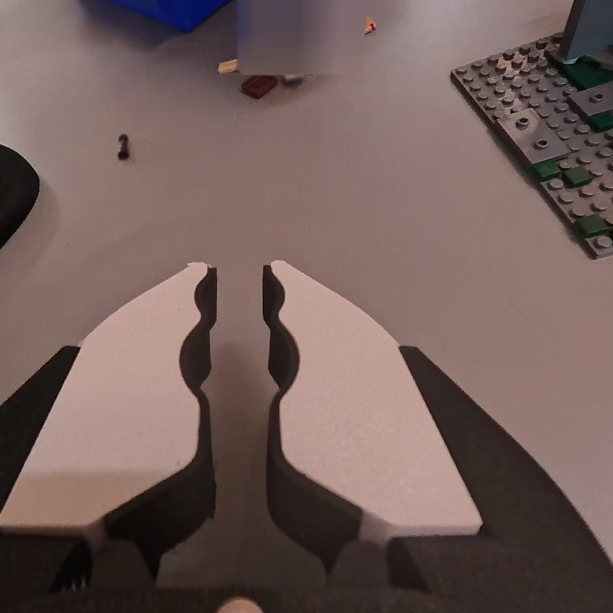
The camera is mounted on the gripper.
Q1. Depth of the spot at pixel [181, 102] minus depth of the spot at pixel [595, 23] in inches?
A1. 2.6

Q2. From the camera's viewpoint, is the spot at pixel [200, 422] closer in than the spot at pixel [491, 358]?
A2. Yes.

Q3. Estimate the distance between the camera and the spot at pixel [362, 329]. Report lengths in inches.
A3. 4.0

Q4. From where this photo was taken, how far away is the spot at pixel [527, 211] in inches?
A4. 8.3

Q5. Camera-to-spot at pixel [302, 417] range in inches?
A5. 3.2

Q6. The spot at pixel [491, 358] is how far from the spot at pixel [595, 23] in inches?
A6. 6.3

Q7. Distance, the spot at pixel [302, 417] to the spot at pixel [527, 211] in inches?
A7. 6.6

